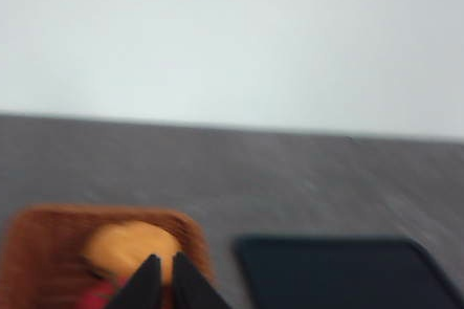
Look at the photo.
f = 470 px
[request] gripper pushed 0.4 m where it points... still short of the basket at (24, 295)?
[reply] no
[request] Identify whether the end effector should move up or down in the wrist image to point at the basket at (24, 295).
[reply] down
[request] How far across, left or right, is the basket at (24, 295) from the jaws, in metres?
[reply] left 0.133 m
